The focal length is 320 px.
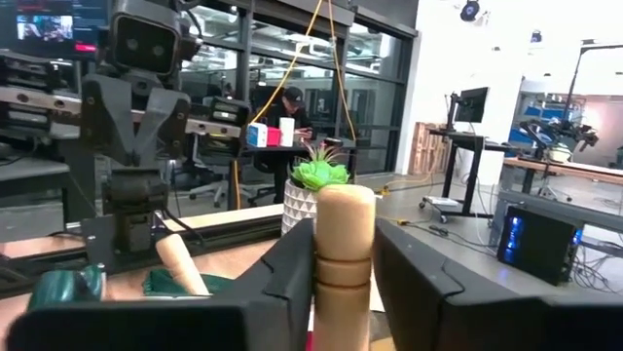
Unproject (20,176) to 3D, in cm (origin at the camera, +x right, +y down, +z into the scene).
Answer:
(-67.5, 0.1, 70.9)

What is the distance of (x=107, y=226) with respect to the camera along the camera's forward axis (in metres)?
0.554

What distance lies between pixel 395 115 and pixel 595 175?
3.374 metres

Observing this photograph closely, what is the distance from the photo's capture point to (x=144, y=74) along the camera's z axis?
270 mm

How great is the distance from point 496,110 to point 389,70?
5.780 ft

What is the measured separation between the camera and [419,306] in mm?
69

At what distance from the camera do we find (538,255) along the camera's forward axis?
8.312ft

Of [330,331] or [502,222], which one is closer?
[330,331]

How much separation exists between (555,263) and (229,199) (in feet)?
8.701

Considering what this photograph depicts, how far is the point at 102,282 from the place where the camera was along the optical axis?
17.3 centimetres

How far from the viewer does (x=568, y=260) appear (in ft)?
7.879

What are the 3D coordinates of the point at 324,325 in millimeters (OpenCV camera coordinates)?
(2, 42, 89)

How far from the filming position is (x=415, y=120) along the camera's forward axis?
539.0 centimetres

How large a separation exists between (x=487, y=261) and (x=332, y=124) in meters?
2.390

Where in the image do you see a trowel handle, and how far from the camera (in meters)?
[343, 255], 0.087 meters

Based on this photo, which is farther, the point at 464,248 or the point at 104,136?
the point at 464,248

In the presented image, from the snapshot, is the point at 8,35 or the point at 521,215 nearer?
the point at 8,35

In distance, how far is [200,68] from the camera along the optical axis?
12.336 feet
